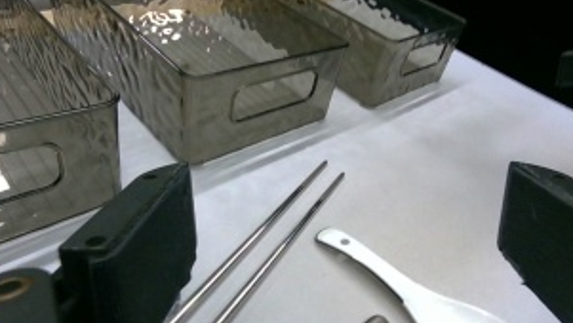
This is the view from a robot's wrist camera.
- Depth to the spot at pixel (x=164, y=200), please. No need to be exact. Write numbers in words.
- Eight centimetres.
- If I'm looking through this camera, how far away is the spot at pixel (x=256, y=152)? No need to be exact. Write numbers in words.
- Thirty-three centimetres.
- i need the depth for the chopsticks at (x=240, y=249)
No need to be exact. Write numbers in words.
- Twenty-six centimetres.
